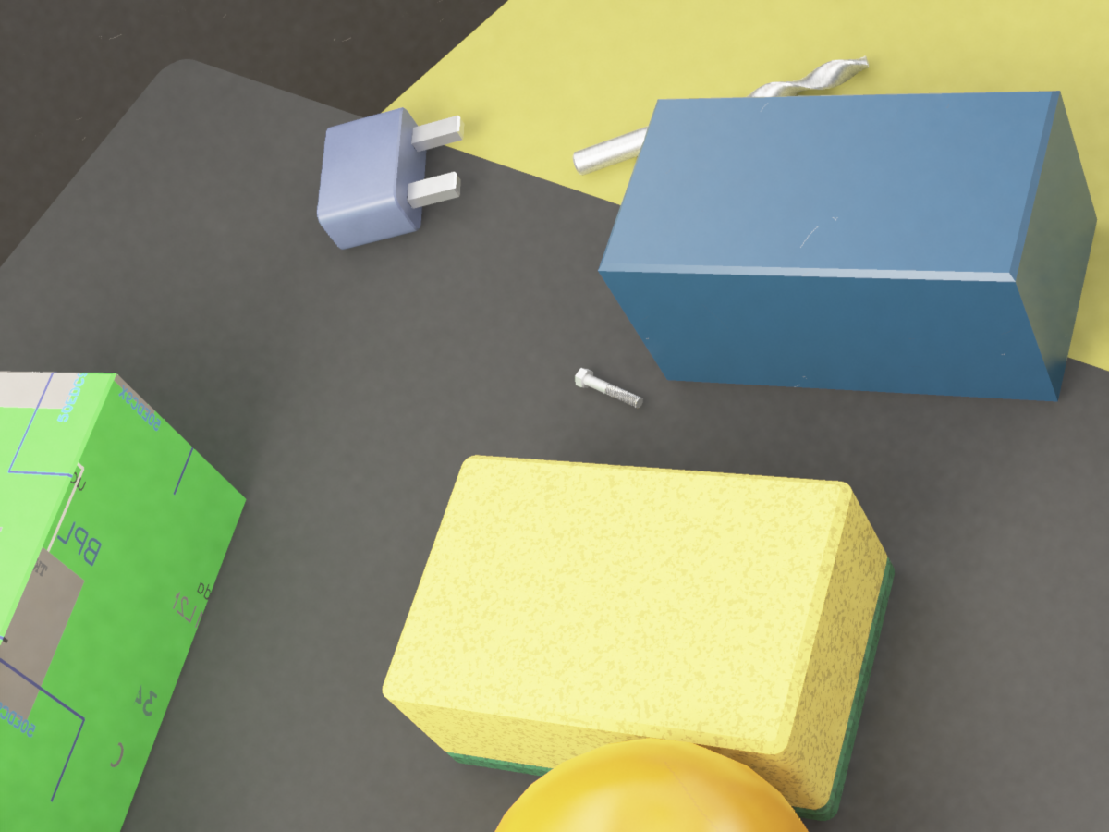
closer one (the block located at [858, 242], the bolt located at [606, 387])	the block
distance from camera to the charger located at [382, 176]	571 millimetres
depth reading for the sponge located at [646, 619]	428 millimetres
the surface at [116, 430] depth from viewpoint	498 millimetres
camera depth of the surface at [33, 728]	474 millimetres
